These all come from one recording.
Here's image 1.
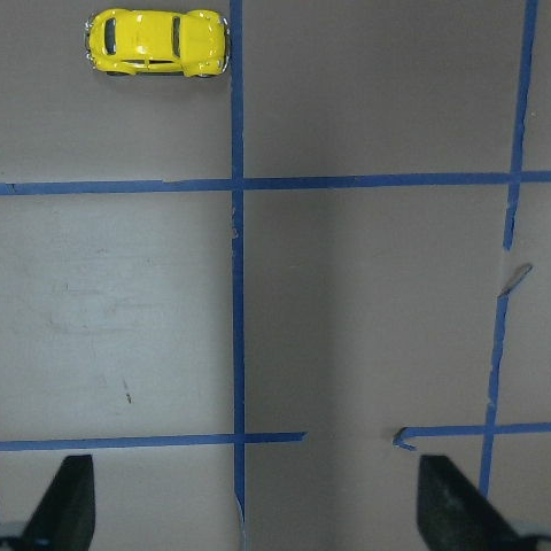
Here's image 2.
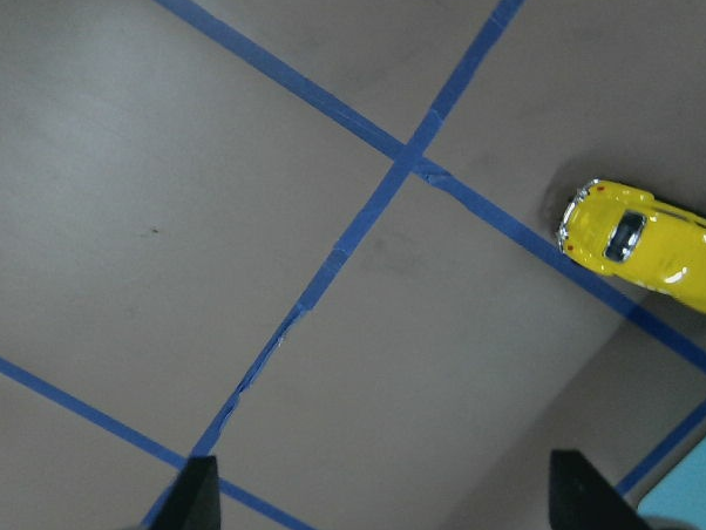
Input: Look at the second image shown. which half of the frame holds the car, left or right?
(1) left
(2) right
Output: 2
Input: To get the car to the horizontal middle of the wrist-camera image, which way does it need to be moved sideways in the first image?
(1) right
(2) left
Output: 1
